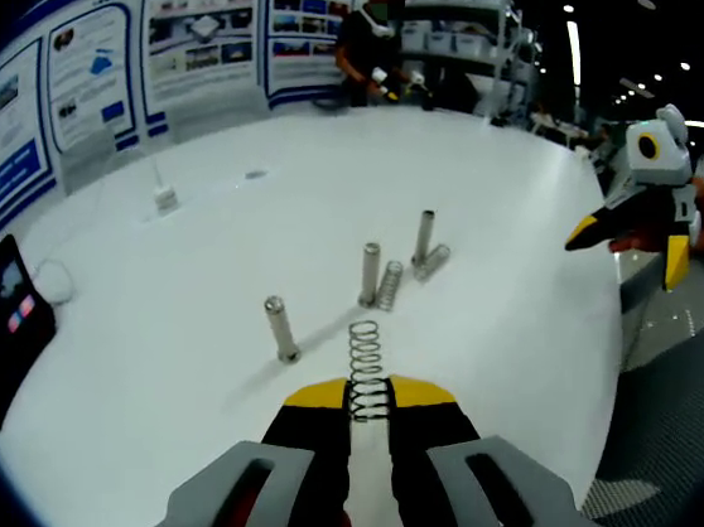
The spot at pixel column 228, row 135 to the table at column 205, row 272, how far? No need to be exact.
Roughly 72 cm.
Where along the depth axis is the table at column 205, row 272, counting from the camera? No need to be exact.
That's 25 cm.
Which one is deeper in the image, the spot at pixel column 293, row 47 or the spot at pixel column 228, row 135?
the spot at pixel column 293, row 47
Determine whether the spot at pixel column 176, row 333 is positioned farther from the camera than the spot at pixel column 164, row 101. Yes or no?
No
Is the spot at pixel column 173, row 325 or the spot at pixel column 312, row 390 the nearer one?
The spot at pixel column 312, row 390 is closer.
